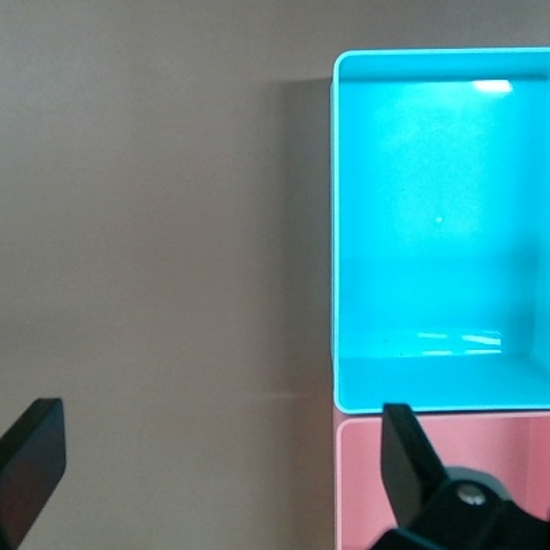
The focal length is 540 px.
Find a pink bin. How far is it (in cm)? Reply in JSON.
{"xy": [542, 454], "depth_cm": 57.0}
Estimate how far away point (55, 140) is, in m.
0.554
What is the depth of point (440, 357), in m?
0.578
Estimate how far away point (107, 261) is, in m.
0.570
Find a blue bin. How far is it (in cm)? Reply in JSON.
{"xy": [473, 156], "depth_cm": 55.4}
